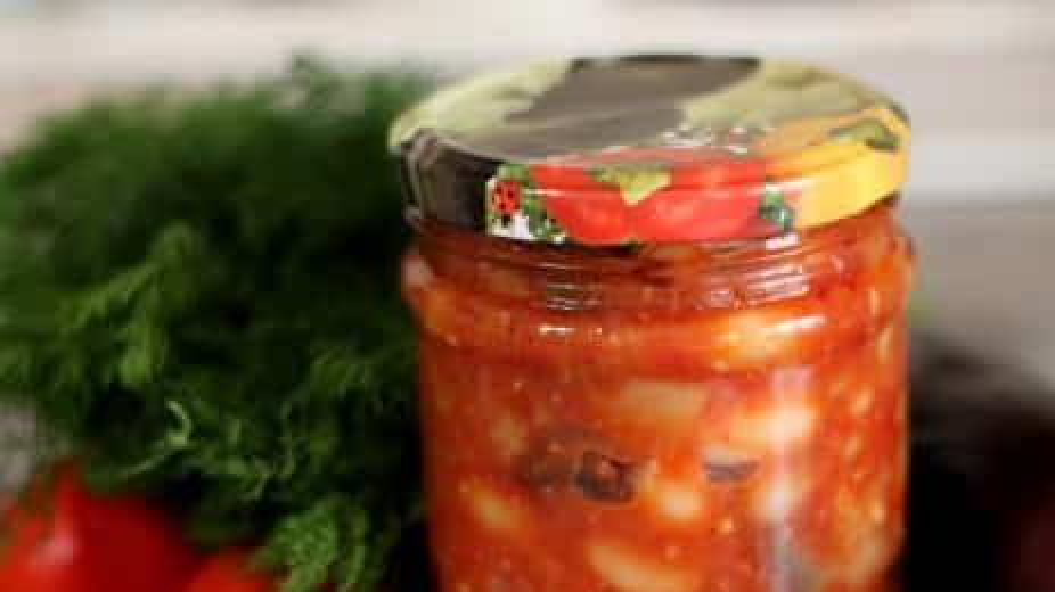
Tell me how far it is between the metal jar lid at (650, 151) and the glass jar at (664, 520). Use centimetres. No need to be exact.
about 6 cm
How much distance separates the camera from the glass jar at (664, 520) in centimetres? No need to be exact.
about 47 cm
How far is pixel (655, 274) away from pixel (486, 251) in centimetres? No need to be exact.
about 3 cm
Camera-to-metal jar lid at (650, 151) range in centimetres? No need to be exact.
about 46 cm
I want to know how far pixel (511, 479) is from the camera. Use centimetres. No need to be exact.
about 47 cm
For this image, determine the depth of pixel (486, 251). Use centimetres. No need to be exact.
about 46 cm
